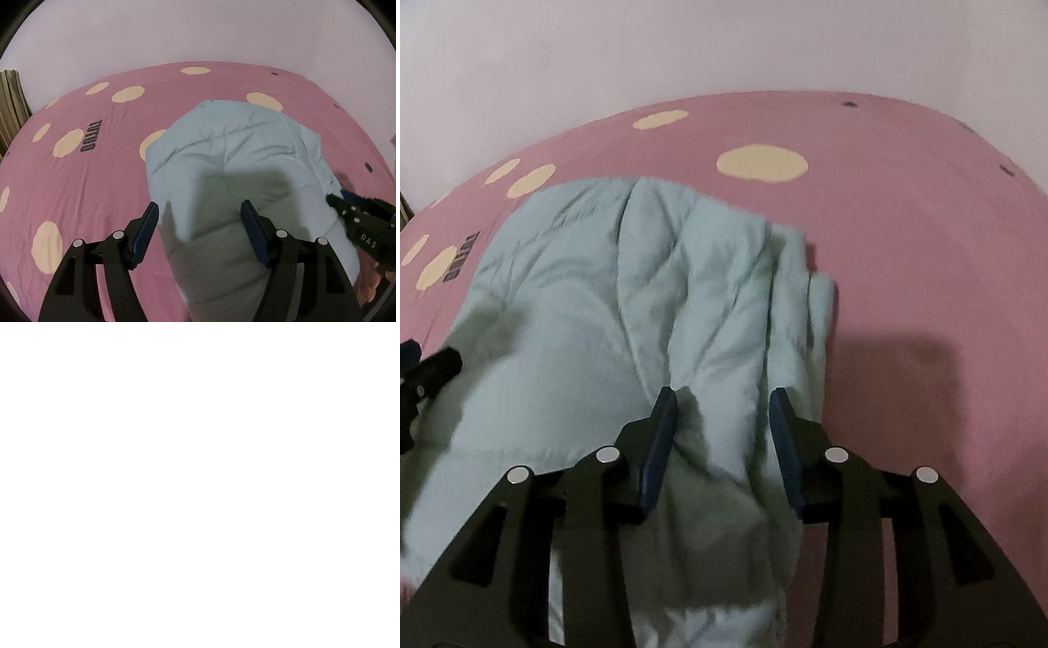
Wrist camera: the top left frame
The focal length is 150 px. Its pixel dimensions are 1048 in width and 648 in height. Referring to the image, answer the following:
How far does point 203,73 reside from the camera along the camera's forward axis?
1.488ft

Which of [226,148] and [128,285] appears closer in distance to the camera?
[128,285]

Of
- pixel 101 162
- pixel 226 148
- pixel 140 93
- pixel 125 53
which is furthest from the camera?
pixel 125 53

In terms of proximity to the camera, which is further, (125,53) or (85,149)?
(125,53)

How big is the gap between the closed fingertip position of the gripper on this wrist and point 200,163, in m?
0.045

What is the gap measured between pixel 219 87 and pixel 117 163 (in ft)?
1.083

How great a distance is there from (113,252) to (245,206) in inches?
3.49

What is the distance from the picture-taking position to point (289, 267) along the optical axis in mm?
47

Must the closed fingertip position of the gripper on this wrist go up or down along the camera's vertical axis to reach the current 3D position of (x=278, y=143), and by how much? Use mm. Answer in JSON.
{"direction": "up", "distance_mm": 62}

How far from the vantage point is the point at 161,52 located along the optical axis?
0.503 metres

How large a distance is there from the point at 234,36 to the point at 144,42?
393 mm

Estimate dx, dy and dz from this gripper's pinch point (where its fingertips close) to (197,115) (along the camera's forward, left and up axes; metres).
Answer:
(0.055, 0.004, 0.098)

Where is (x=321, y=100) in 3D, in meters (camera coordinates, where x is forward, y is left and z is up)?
(0.440, -0.503, 0.271)

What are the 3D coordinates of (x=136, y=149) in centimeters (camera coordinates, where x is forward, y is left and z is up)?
(24.6, 11.1, 2.8)

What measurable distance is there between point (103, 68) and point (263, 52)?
0.756m

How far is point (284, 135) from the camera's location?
17.4 cm

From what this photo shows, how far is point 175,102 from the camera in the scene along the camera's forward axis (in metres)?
0.333

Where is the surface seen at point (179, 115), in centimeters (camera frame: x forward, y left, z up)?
(30.1, 4.3, 10.4)

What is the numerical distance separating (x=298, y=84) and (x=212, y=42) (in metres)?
0.417

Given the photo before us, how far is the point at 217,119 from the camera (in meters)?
0.179

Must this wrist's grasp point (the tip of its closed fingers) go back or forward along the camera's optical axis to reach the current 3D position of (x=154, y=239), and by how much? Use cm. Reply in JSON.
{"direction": "forward", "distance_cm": 3.0}

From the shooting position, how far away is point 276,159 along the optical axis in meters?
0.158

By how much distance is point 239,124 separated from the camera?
6.91 inches

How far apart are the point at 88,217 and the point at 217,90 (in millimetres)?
404

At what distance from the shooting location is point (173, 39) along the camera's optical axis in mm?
467

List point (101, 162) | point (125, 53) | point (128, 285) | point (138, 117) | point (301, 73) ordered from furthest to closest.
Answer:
point (301, 73)
point (125, 53)
point (138, 117)
point (101, 162)
point (128, 285)

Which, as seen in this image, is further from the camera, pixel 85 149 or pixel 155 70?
pixel 155 70
